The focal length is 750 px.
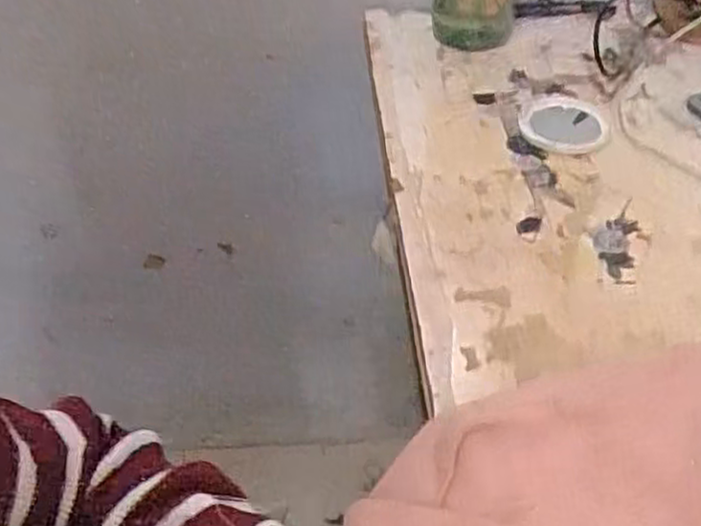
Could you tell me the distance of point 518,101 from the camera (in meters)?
0.64

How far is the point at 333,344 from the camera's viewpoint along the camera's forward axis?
1.14 meters

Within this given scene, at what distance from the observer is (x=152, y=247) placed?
103.5cm

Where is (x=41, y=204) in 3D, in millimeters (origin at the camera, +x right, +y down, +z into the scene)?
(-383, -72, 938)

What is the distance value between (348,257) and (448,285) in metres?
0.56

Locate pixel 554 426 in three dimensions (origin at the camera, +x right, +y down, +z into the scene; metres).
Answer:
(0.107, 0.086, 0.387)

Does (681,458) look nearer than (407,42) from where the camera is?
Yes

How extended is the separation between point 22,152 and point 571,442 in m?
0.76

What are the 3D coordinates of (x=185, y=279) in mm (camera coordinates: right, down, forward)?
(-243, 25, 1105)

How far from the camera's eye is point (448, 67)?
0.70 meters

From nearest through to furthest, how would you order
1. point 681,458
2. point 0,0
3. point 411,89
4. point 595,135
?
point 681,458
point 595,135
point 411,89
point 0,0

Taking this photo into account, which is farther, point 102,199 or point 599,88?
point 102,199

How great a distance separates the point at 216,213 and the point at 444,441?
2.316 ft

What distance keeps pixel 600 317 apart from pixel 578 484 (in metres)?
0.13

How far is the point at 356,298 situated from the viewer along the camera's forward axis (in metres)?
1.09

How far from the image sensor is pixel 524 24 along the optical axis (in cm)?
75.6

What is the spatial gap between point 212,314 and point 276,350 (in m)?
0.11

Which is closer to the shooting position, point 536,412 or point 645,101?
point 536,412

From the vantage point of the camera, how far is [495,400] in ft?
1.32

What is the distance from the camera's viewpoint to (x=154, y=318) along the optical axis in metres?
1.14

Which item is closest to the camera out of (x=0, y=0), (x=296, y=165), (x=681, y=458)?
(x=681, y=458)

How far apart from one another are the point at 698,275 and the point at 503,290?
131 mm

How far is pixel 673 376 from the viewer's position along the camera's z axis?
1.322ft
